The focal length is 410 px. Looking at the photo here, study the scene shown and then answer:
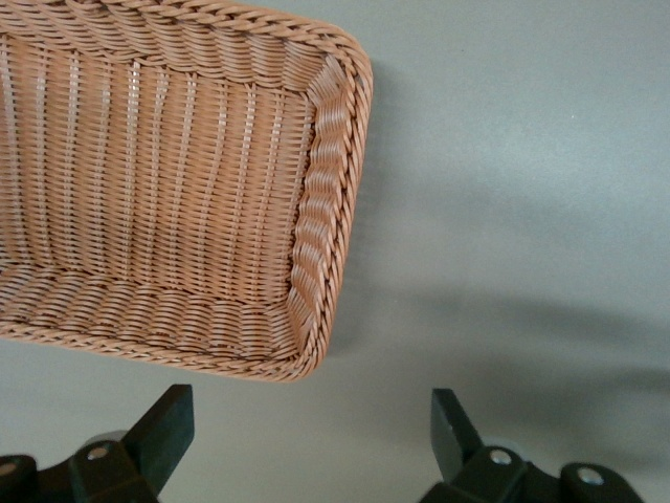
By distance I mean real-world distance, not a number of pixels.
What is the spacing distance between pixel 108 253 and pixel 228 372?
0.144m

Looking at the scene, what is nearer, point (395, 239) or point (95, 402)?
point (395, 239)

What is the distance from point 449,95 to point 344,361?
9.49 inches

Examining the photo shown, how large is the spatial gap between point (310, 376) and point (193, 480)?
16.8cm

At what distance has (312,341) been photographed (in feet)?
0.963

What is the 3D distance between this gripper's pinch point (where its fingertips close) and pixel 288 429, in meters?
0.253

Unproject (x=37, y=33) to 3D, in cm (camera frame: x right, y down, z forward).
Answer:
(-20.8, -15.4, 27.9)

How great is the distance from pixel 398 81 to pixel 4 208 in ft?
1.073

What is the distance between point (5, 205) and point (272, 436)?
0.304 metres

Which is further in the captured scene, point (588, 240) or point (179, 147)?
point (588, 240)

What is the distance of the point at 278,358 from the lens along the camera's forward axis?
1.023 feet

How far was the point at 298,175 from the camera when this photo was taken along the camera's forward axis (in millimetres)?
317

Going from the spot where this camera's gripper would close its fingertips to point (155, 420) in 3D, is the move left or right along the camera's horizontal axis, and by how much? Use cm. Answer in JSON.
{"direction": "left", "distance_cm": 4.5}

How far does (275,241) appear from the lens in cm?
33.2

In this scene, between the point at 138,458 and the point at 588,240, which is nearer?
the point at 138,458

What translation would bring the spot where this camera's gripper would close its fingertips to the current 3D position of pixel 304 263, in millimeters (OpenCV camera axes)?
(-16, -56, 153)

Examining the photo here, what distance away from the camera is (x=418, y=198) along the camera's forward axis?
332mm

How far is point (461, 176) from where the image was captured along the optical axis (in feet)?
1.077

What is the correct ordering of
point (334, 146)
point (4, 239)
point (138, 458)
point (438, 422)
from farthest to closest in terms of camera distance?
point (4, 239) > point (334, 146) > point (438, 422) > point (138, 458)

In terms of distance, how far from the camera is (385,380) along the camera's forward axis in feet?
1.243

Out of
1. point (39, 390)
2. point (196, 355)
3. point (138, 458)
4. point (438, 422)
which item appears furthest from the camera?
point (39, 390)

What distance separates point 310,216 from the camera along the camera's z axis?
306 millimetres

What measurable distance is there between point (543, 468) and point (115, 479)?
447 millimetres

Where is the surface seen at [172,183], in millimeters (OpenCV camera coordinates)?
(-131, -57, 320)

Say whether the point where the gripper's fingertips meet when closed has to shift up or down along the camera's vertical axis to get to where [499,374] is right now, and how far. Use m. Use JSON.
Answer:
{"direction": "down", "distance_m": 0.049}

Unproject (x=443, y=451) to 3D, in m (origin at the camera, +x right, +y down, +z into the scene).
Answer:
(0.035, 0.065, 0.134)

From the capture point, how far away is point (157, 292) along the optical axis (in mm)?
340
